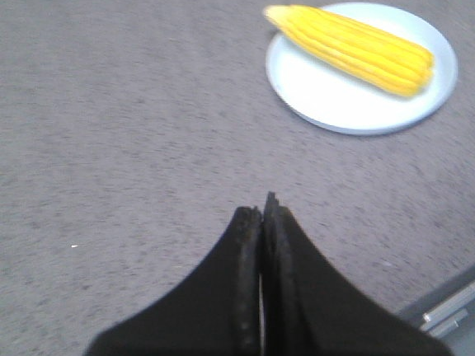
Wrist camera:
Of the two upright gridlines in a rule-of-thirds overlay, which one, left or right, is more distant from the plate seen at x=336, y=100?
left
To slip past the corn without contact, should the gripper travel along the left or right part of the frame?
left
